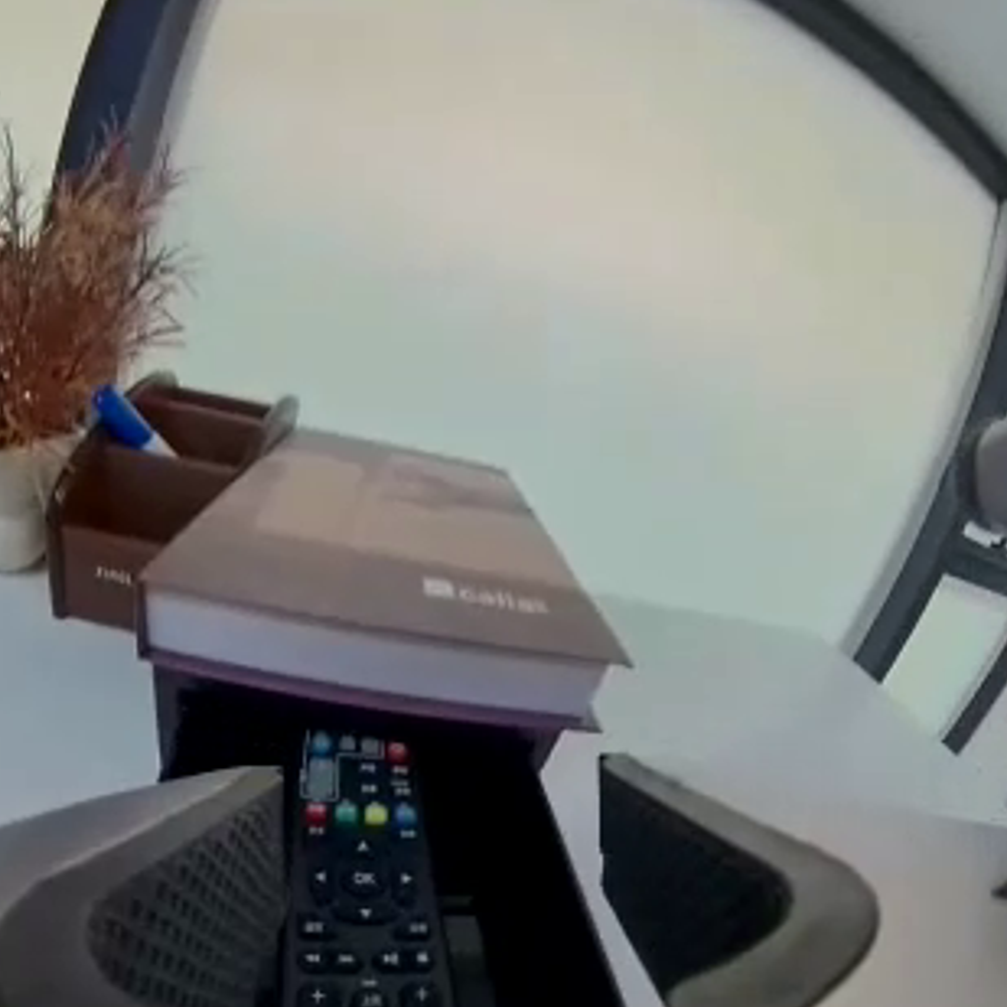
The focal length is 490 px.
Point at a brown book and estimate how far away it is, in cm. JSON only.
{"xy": [379, 575], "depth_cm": 19.0}
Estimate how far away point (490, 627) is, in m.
0.176
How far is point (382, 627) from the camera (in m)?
0.160
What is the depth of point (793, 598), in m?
0.931
